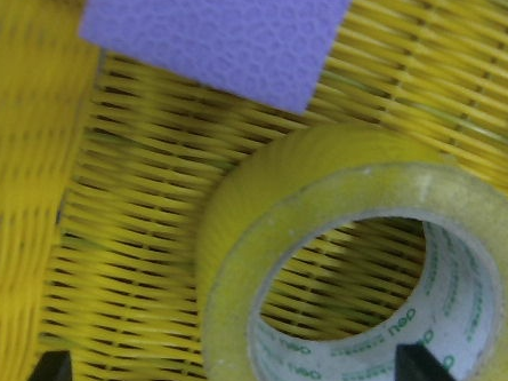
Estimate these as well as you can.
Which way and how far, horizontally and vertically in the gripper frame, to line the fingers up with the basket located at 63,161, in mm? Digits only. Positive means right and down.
(-58, -58)
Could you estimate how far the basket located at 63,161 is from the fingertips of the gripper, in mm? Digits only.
90
